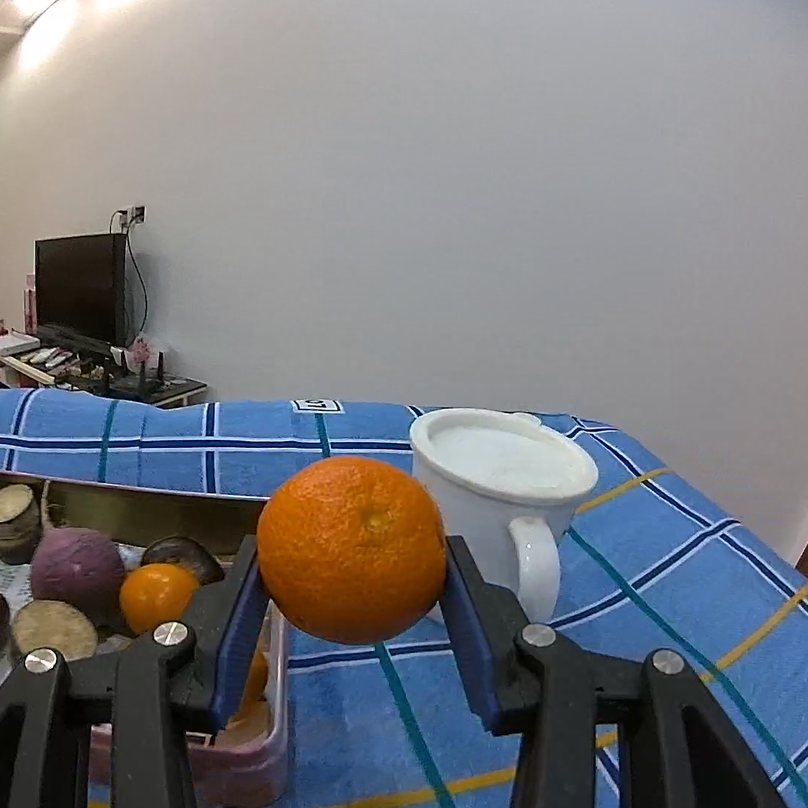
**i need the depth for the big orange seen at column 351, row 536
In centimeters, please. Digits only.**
9.6

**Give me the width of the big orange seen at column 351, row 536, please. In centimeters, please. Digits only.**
4.4

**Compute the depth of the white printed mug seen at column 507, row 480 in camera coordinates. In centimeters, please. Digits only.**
19.2

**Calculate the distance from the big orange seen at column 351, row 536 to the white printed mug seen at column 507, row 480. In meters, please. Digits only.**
0.118

